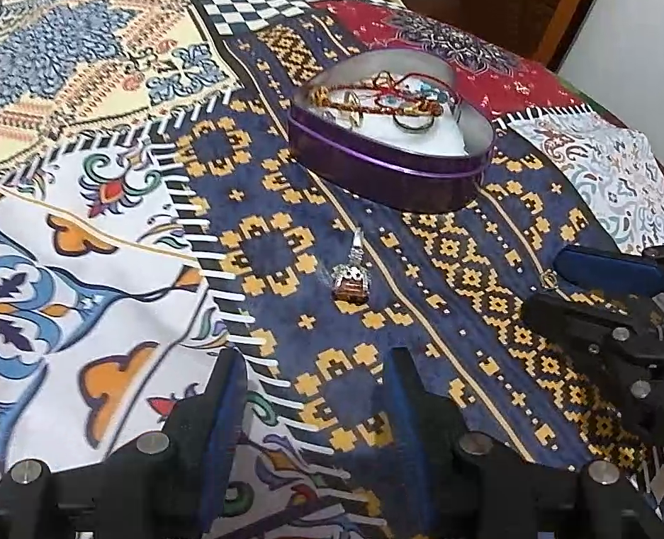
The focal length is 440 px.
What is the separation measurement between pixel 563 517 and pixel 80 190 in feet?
0.745

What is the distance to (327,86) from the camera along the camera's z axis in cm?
21.3

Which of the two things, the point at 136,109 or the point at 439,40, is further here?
the point at 439,40

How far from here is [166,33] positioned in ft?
0.847

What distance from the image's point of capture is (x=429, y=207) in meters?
0.199

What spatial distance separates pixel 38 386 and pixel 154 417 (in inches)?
1.63

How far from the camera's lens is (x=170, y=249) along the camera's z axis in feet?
0.589

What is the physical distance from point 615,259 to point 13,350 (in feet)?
0.795

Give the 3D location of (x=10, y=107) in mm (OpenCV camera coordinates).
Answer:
(-212, -105, 215)

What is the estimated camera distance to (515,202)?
0.206 metres

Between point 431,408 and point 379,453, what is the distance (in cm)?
5.4

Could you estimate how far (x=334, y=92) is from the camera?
0.212m

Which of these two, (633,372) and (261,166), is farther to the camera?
(261,166)

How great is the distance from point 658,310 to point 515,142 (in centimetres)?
12.6

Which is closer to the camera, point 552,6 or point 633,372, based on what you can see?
point 633,372

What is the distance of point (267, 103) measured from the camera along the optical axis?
0.776ft

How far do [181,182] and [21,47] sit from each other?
207 mm

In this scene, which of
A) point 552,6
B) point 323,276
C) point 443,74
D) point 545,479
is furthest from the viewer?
point 552,6

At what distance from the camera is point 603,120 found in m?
0.280

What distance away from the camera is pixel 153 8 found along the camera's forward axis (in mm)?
271

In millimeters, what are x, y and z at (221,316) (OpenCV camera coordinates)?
(-43, 19, 166)

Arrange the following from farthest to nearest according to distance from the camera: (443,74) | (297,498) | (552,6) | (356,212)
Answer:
(552,6)
(443,74)
(356,212)
(297,498)

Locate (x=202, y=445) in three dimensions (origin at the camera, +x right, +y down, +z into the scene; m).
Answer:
(-0.026, 0.036, 0.080)
